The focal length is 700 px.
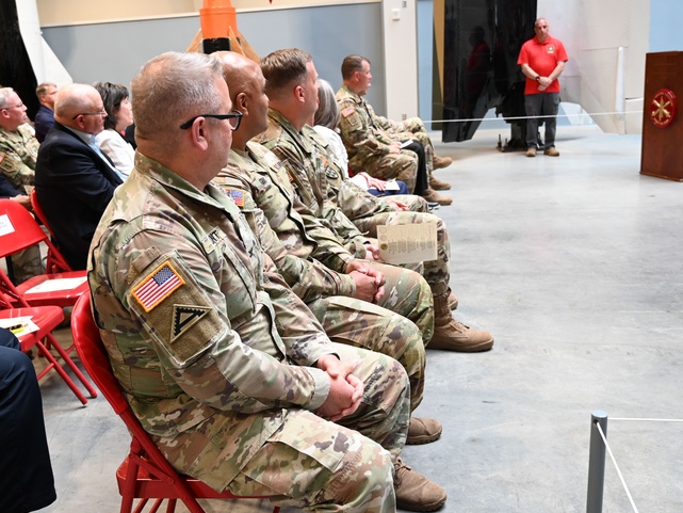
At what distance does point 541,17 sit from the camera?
32.2 feet

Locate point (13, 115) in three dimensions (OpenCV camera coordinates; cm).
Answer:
(-243, -104, 508)

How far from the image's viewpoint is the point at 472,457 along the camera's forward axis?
250 cm

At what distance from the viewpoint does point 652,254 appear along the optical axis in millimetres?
4774

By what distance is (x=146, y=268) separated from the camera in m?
1.46

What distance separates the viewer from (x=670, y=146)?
6.99 m

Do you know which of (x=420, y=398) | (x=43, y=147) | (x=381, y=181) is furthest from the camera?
(x=381, y=181)

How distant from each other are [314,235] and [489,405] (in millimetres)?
997

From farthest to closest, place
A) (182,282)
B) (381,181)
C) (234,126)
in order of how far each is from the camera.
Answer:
(381,181) > (234,126) > (182,282)

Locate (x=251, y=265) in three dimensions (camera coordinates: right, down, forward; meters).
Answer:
(-0.23, 0.02, 1.80)

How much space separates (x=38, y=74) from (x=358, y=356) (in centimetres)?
952

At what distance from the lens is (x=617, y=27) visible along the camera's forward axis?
9.19 m

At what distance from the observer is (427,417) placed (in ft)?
9.09

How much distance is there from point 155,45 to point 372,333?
996 centimetres

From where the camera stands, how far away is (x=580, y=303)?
13.0ft

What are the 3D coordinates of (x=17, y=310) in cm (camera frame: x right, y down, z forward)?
(-138, 23, 292)

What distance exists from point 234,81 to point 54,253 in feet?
5.75

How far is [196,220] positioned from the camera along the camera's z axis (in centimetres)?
165

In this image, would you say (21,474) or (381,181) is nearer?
(21,474)

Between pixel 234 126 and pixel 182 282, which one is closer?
pixel 182 282

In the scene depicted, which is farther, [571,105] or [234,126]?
[571,105]

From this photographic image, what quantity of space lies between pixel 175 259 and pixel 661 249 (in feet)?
13.9

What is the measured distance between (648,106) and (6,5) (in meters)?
8.29
